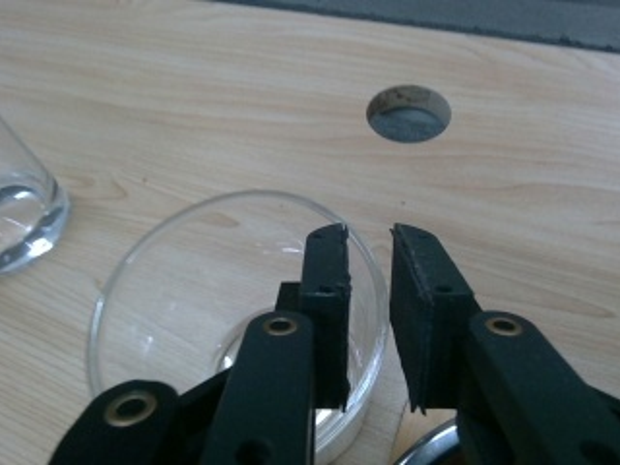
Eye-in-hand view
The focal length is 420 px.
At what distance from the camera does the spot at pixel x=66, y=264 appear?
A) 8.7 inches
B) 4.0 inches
A
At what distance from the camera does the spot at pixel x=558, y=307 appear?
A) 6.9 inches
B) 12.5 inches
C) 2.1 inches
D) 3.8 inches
A
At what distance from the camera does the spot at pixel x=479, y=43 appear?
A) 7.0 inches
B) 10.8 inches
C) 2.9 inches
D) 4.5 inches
B
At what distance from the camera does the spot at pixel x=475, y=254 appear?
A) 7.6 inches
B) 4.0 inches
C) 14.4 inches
A
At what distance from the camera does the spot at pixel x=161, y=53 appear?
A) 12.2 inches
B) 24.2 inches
A
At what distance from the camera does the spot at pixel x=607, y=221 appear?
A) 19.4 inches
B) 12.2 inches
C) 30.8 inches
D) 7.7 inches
D
